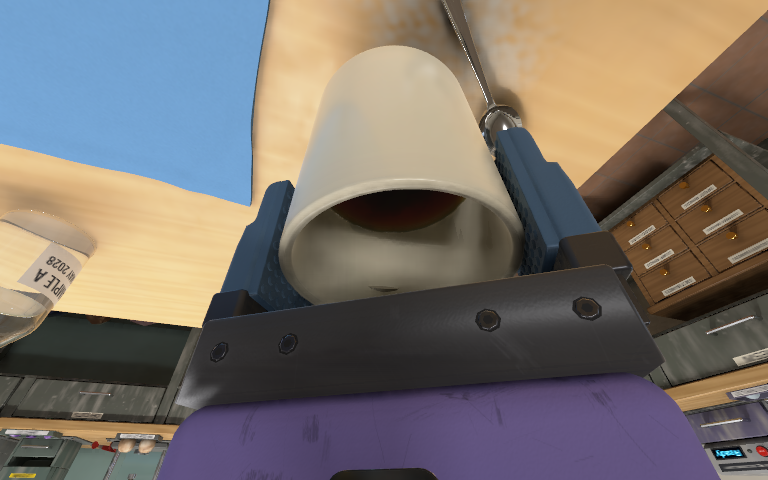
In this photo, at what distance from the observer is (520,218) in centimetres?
9.4

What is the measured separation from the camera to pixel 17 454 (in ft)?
4.042

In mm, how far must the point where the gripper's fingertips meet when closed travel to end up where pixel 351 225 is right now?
35

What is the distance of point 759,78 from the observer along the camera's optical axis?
3.432ft

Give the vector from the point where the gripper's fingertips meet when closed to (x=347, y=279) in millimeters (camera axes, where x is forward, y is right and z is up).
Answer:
(6, -21, -37)

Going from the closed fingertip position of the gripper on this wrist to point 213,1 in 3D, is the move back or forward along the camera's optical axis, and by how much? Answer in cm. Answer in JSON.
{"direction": "forward", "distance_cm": 3.0}

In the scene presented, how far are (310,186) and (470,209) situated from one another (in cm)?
7.8

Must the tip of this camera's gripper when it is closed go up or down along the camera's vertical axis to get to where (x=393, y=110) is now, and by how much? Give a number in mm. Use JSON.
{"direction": "up", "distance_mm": 20}

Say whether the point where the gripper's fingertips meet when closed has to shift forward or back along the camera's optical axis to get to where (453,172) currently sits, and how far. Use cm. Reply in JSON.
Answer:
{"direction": "back", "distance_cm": 5.2}

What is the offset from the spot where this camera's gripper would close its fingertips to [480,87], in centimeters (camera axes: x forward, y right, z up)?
(5.6, 5.3, 7.2)

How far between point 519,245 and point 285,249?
0.230 feet

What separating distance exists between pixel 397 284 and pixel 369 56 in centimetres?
9.8

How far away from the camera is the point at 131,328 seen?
1985mm

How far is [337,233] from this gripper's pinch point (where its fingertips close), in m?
0.035

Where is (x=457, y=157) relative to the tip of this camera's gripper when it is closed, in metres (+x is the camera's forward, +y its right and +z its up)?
(-0.047, 0.014, 0.002)

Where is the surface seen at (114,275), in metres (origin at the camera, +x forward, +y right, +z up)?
(0.363, -0.317, -0.042)

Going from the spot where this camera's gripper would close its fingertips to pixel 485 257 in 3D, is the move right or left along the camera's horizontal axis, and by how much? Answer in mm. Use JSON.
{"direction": "right", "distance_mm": 34}

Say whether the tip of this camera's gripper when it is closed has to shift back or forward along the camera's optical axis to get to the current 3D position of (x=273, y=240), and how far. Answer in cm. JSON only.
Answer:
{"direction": "back", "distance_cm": 2.6}

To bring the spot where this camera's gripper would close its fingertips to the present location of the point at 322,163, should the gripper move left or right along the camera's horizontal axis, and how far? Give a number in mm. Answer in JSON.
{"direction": "left", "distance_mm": 23}

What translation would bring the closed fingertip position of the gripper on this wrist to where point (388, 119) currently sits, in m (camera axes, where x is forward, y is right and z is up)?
(-0.038, -0.004, 0.016)
